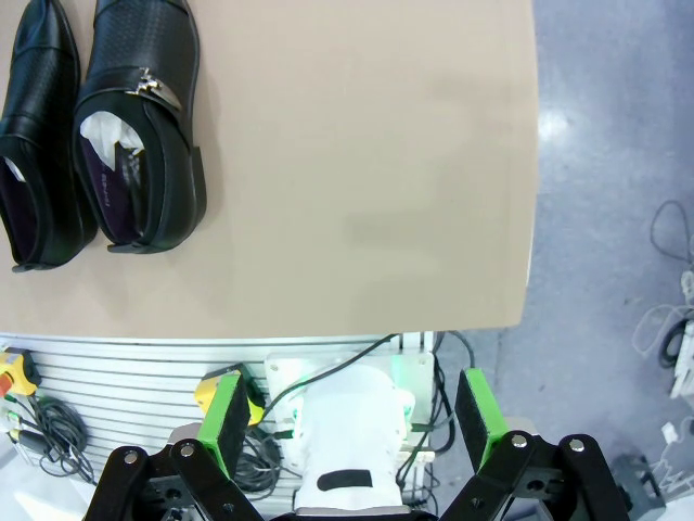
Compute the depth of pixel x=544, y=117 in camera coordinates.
From the lens, pixel x=544, y=117 is about 1.094 metres away.

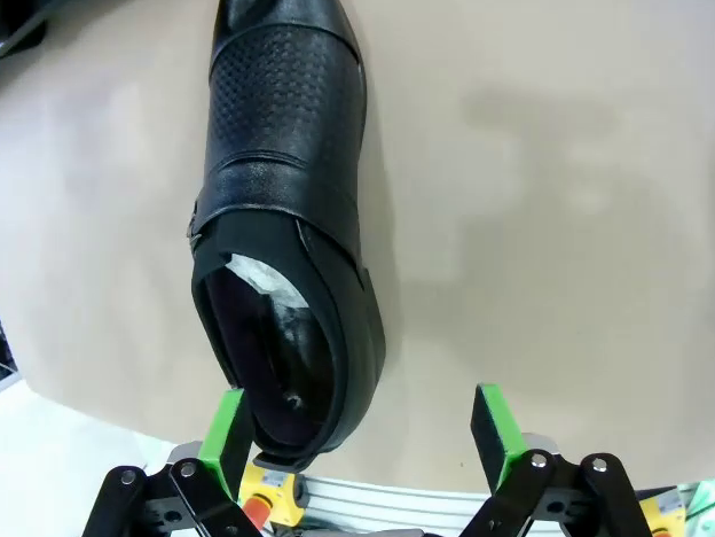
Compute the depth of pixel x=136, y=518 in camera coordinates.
From the lens, pixel x=136, y=518 is about 0.076 metres away.

